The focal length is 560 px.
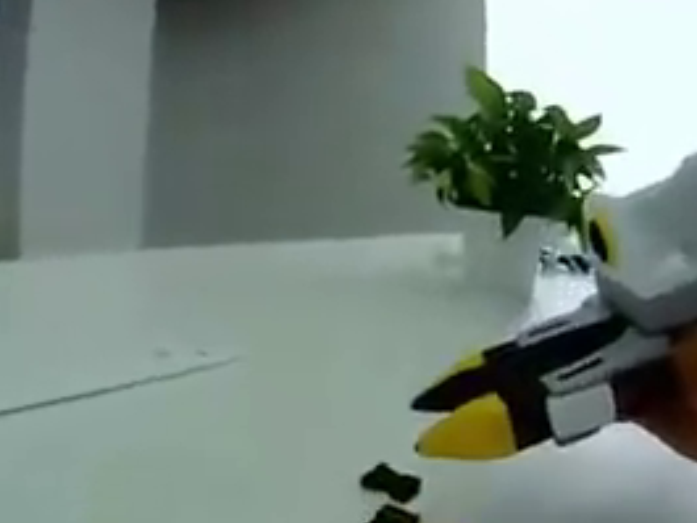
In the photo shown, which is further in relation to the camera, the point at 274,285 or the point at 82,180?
the point at 82,180

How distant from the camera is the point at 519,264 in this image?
88.1 cm

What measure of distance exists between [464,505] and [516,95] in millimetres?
852

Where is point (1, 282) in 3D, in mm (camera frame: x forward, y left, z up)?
(634, 456, -26)

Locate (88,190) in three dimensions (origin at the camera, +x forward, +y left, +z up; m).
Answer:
(2.603, 1.313, 0.375)

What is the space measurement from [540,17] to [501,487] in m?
2.50

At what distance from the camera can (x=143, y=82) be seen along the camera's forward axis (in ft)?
9.15

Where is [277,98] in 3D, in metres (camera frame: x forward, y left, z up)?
(3.180, 0.395, 0.964)

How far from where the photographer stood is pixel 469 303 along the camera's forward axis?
2.545 ft

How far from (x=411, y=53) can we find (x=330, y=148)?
687 millimetres

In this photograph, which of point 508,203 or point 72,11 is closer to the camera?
point 508,203

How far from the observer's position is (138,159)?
283.1 centimetres

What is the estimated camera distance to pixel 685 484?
0.948 ft

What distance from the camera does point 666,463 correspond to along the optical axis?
1.039 feet

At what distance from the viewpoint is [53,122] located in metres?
2.39

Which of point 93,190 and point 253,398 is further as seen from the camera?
point 93,190

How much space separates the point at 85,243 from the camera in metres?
2.62

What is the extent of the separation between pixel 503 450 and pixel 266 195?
3.11m

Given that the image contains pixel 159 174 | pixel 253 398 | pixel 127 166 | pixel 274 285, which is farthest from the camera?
pixel 159 174

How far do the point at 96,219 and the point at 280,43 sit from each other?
1.50 m

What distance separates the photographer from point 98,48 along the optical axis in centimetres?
253.1

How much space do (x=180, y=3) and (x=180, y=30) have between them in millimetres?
231

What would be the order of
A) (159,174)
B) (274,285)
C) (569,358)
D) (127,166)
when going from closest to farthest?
(569,358)
(274,285)
(127,166)
(159,174)
